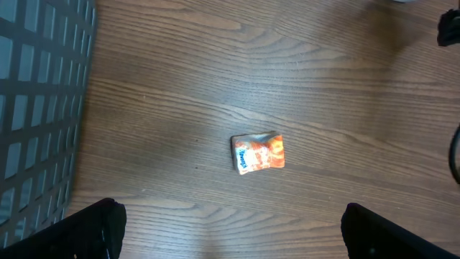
the small orange packet width estimate (centimetres) ... 7.4
the small orange packet camera range (centimetres) ... 34.1
